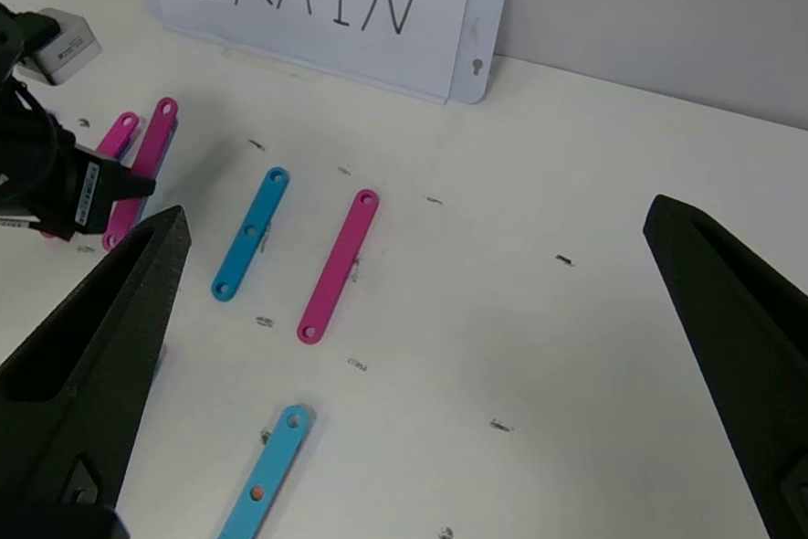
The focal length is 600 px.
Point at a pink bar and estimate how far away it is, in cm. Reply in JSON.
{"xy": [328, 290], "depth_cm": 43.7}
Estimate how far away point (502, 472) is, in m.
0.38
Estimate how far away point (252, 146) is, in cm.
50.8
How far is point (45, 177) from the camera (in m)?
0.35
